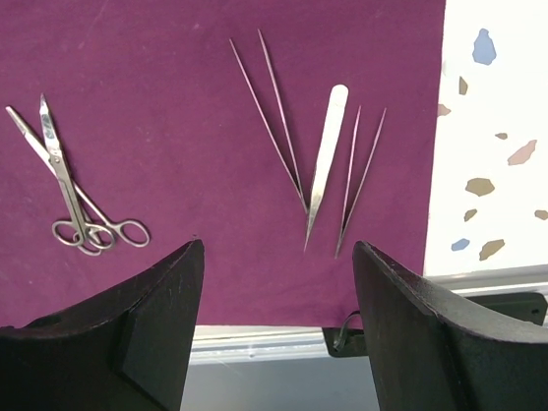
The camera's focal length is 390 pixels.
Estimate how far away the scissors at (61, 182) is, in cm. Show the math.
Actual span ~ 13.0 cm
Edges: (5, 110), (112, 246)
Span in pixels = sqrt((112 - 5)**2 + (246 - 110)**2) = 173 px
Depth = focal length * actual span / span in pixels = 390 * 13.0 / 173 = 29.3 cm
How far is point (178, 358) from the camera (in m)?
0.113
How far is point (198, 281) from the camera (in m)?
0.140
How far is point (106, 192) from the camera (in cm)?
29.8
